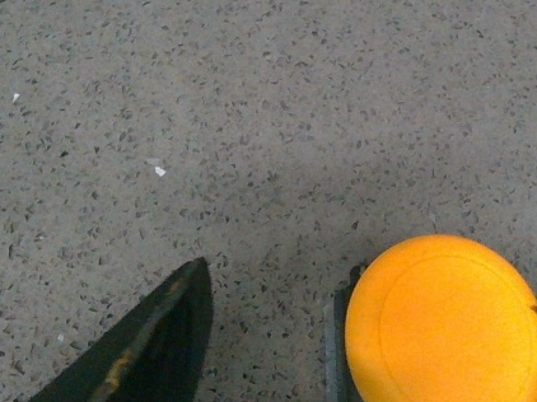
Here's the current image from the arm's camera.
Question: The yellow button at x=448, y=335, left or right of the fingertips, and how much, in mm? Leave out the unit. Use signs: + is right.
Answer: 12

